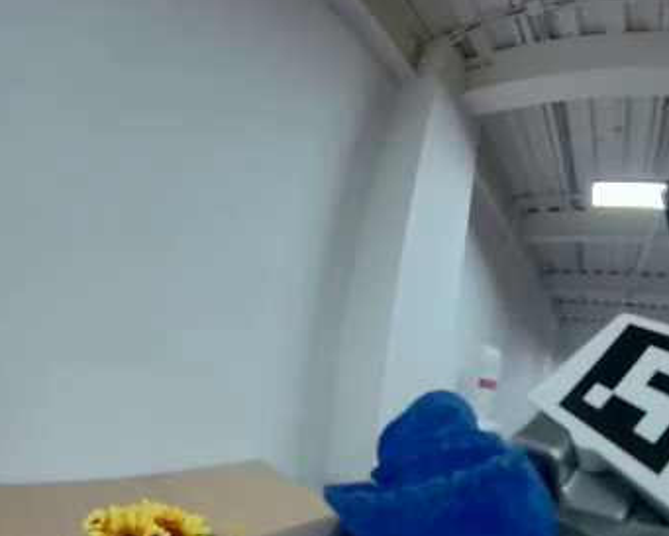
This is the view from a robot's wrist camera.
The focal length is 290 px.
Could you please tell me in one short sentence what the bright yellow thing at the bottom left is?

It is a bunch of yellow flowers.

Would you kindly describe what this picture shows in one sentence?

A gripper with a black-and-white square marker is at a blue fuzzy cloth, with yellow flowers and a tan surface nearby, in a white-walled room with an exposed beamed ceiling.

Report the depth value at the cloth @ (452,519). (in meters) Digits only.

0.04

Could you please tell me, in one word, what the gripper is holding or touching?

Cloth

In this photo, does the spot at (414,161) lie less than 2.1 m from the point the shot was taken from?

Yes.

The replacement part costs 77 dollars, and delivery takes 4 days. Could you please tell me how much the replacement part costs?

77 dollars

